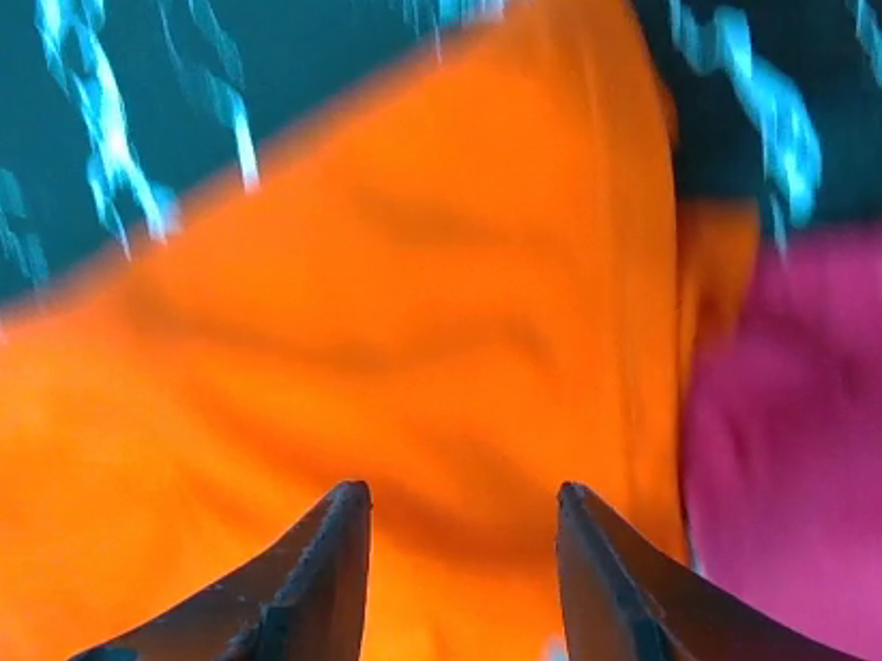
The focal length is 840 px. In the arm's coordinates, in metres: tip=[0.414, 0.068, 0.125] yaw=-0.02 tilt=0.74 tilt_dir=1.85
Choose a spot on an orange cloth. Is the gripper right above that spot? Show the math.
Orange cloth: at (456, 290)
Going straight down, the gripper lands at: (533, 425)
Error right in the picture ≈ -0.022 m
Error up in the picture ≈ 0.035 m
Picture right, in the arm's axes = (cos(yaw), sin(yaw)) = (cos(-0.02), sin(-0.02)) = (1.000, -0.020)
Picture up, in the arm's axes = (-sin(yaw), cos(yaw)) = (0.020, 1.000)
Move = error right * picture right + error up * picture up = -0.022 * (1.000, -0.020) + 0.035 * (0.020, 1.000) = (-0.021, 0.035) m
New position = tip + move = (0.414, 0.068) + (-0.021, 0.035) = (0.393, 0.103) m
Length of the move = sqrt((-0.021)^2 + 0.035^2) = 0.041 m
Lined up (within 0.02 m)? 0.041 >= 0.02, so no
